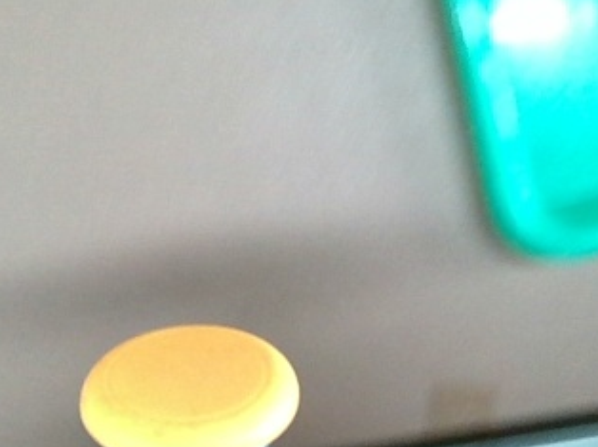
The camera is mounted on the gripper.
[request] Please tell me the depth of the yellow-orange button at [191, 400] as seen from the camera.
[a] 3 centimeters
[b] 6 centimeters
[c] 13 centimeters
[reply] c
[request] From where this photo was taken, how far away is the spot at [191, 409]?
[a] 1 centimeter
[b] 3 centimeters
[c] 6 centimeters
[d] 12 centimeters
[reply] d
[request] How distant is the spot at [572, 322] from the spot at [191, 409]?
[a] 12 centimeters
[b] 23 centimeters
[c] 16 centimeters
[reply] b
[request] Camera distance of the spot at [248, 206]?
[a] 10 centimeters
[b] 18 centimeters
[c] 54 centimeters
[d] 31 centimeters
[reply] d
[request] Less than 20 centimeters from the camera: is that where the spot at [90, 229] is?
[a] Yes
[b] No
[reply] b
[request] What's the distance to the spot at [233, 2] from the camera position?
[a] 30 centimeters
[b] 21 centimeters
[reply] a
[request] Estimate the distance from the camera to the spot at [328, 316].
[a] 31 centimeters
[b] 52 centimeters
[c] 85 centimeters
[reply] a
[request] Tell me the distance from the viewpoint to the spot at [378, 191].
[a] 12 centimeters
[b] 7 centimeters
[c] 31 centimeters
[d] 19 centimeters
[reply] c
